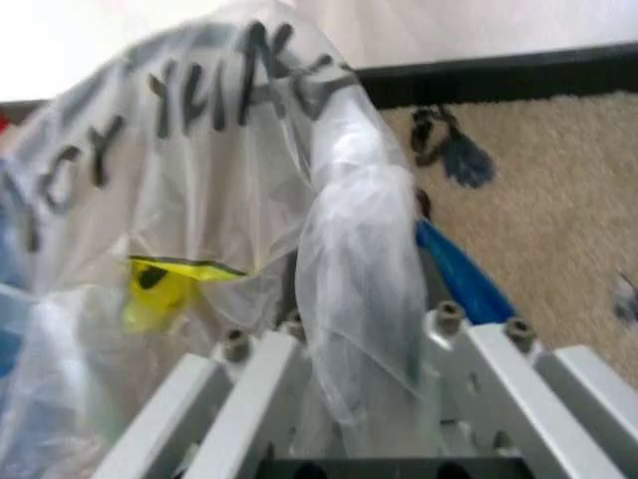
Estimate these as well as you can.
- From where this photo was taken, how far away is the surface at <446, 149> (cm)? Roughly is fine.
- Roughly 39 cm.
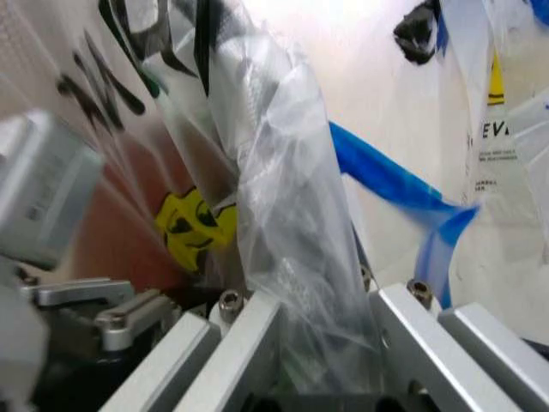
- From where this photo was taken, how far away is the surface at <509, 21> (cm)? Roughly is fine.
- Roughly 28 cm.
